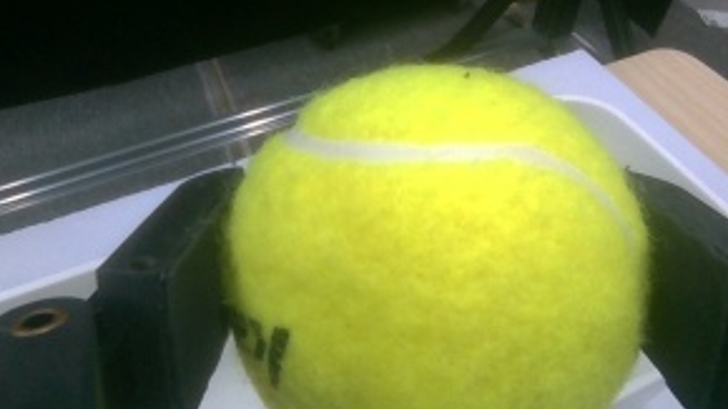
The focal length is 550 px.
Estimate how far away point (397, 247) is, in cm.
6.8
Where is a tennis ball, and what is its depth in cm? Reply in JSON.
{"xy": [435, 267], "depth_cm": 6.8}
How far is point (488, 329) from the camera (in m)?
0.068
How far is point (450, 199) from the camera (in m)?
0.069
